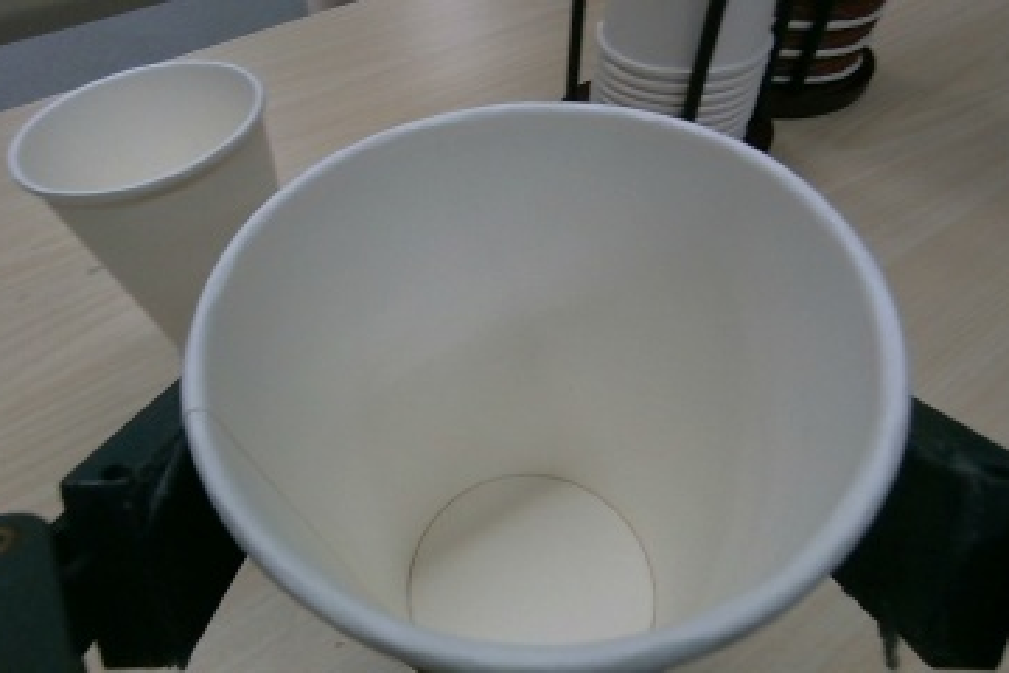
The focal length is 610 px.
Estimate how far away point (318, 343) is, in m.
0.09
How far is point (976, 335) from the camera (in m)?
0.23
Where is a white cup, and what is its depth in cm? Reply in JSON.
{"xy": [138, 155], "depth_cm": 21.1}
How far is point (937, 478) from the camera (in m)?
0.06
